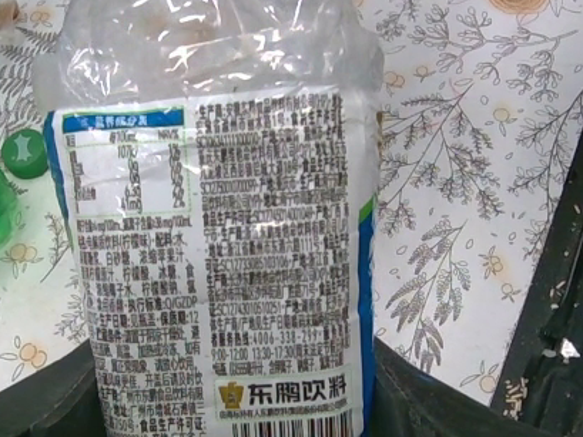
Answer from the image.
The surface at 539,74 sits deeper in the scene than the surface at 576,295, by 2.1 inches.
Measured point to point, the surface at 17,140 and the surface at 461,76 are 10.8 inches apart.
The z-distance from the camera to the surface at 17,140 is 13.1 inches.
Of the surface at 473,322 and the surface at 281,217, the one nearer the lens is the surface at 281,217.
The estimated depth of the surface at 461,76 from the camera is 14.1 inches.
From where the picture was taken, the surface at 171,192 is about 3.4 inches away.
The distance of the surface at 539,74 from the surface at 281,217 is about 12.6 inches.
